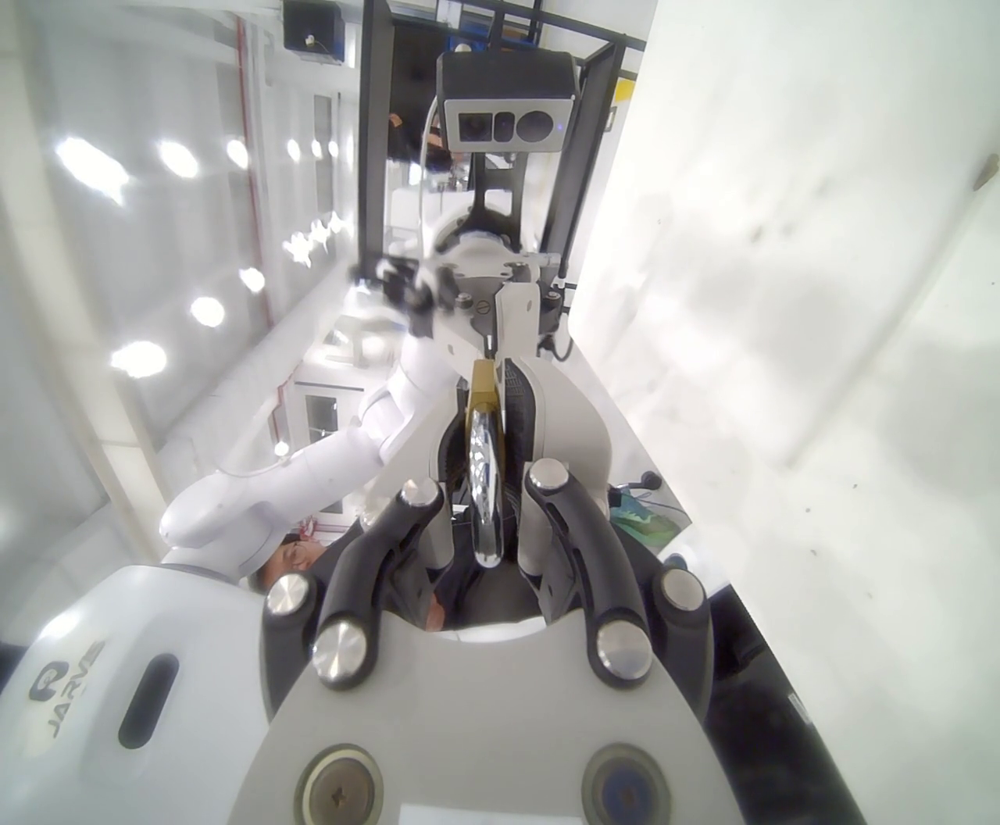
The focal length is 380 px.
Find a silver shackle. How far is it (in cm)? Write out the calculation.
Location: (483, 476)
Edge pixels: (484, 410), (486, 567)
Size in the image = √((486 − 484)² + (567 − 410)²) = 157 px
Real size ≈ 4.4 cm
Depth = focal length × real size ÷ size in the image = 380 × 4.4 ÷ 157 = 10.6 cm
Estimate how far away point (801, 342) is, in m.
0.208
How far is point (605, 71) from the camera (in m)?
0.956
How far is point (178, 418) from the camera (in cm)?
459.4
